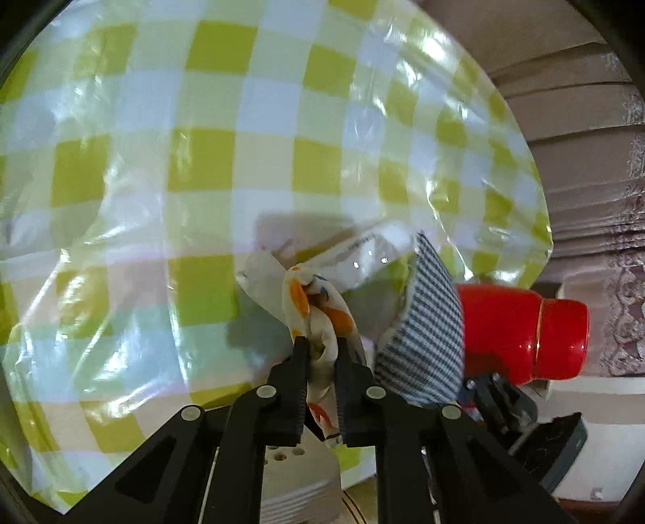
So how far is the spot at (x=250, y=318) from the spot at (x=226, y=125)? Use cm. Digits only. 17.4
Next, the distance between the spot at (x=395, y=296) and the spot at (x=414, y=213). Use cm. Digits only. 12.4
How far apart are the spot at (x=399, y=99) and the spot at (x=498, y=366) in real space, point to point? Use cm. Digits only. 34.0
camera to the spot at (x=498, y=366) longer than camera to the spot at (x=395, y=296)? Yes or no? no
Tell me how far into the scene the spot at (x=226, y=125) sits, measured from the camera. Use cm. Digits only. 18.0
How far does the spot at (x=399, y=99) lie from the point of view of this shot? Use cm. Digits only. 25.1
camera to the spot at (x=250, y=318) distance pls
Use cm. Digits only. 20.8
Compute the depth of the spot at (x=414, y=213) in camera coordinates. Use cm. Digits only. 32.1
